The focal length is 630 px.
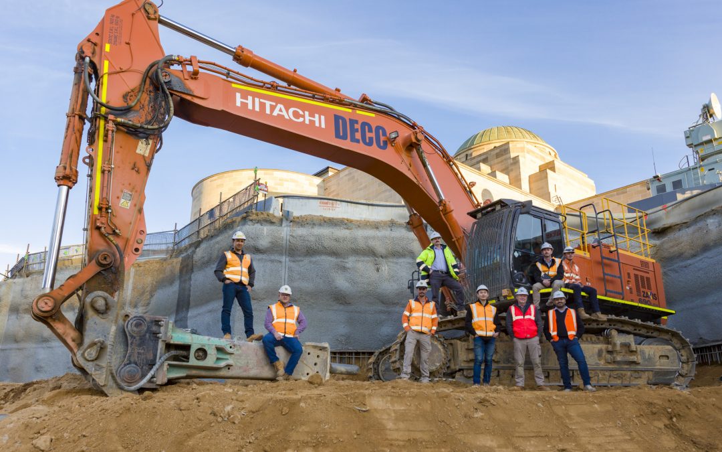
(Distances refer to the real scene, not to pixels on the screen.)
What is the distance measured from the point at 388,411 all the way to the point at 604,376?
502 cm

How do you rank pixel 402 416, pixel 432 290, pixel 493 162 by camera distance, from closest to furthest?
pixel 402 416
pixel 432 290
pixel 493 162

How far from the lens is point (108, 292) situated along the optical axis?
7.28m

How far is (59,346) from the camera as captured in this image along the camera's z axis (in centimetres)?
1844

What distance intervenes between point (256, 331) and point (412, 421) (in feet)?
28.7

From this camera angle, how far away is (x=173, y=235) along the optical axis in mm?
19859

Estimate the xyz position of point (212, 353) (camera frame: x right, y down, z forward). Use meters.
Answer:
(-1.84, 1.58, 7.80)

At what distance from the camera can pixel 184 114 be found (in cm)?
873

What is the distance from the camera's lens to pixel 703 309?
15453mm

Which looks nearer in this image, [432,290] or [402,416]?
[402,416]

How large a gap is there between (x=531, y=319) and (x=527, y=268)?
1001 mm

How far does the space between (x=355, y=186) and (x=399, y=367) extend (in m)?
15.2

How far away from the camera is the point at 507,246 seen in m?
9.97

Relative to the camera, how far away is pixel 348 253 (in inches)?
658

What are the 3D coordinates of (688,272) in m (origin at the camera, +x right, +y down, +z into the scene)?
(8.40, 1.18, 16.16)

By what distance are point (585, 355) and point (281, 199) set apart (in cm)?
954

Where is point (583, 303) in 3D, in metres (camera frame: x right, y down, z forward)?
(3.72, 1.30, 10.53)

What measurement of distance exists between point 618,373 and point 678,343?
74.2 inches

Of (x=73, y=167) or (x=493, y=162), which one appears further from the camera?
(x=493, y=162)

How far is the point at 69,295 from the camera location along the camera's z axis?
7.00m

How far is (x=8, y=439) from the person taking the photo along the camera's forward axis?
6270 millimetres

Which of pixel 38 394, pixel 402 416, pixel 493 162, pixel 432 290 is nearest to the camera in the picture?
pixel 402 416

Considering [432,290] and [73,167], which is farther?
[432,290]
